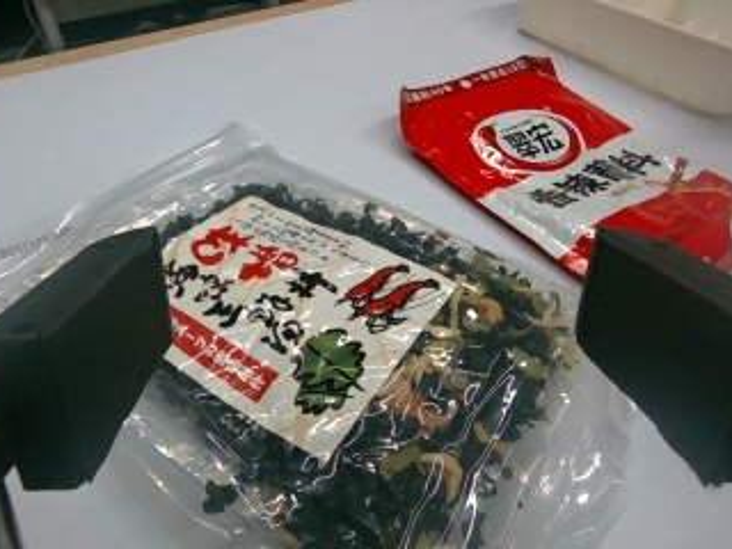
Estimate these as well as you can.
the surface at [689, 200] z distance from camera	287 mm
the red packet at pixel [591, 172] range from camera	313 mm
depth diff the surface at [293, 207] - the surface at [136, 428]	90 mm
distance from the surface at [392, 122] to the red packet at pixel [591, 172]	135 mm
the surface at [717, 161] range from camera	349 mm
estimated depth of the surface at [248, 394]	174 mm
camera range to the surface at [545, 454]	178 mm
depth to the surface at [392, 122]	353 mm
